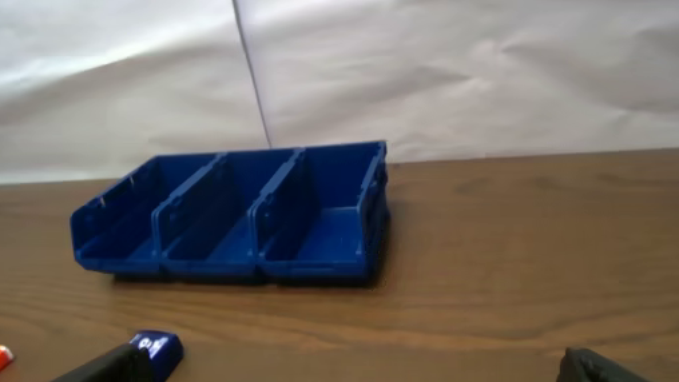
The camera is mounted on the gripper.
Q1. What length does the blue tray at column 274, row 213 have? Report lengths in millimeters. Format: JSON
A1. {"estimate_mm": 314}

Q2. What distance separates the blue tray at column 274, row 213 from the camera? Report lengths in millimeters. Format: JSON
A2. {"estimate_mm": 414}

